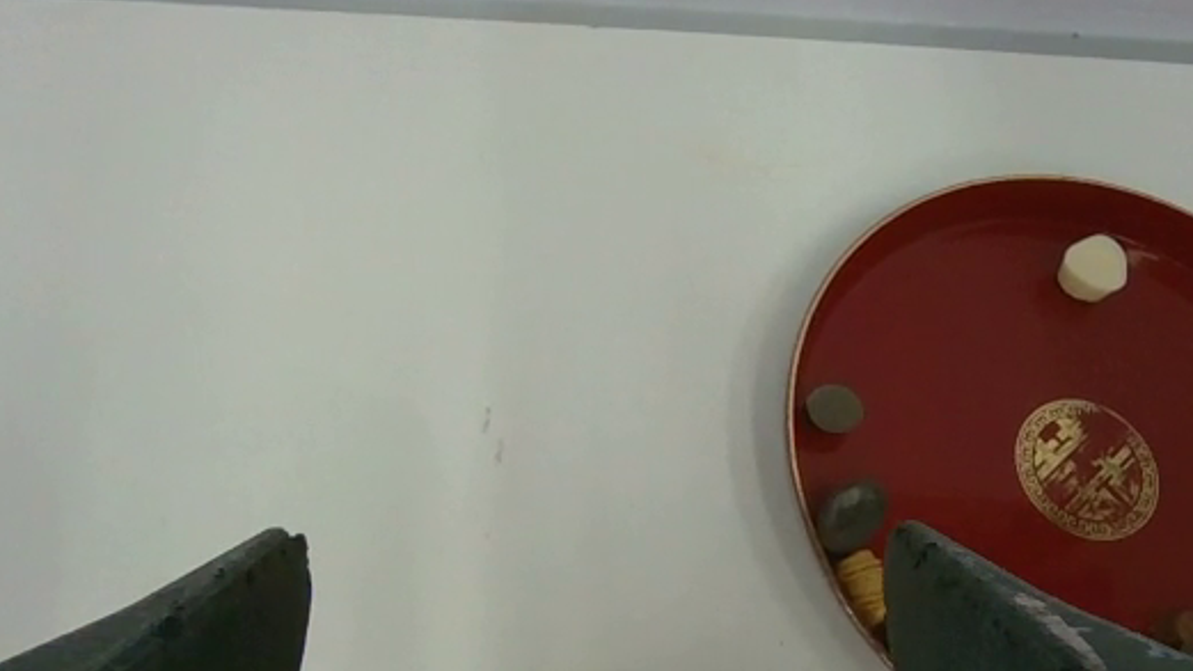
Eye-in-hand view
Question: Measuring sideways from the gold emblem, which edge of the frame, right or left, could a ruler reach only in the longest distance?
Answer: left

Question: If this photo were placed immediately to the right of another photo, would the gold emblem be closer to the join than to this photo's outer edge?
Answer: no

